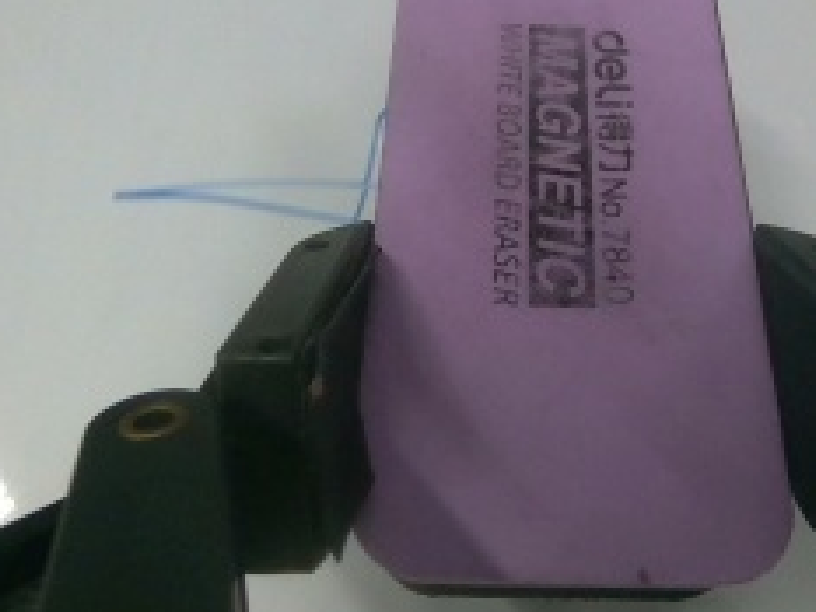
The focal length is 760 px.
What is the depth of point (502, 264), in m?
0.09
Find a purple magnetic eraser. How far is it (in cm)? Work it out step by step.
Location: (572, 421)
Edge pixels: (379, 243), (751, 243)
Span in pixels = 751 - 379 = 372 px
Actual span ≈ 4.3 cm
Distance from the camera = focal length · actual span / span in pixels = 760 · 4.3 / 372 = 8.8 cm
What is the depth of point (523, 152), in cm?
9.3
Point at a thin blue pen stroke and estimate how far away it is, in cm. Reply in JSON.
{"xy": [222, 194], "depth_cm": 17.6}
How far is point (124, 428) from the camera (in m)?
0.06
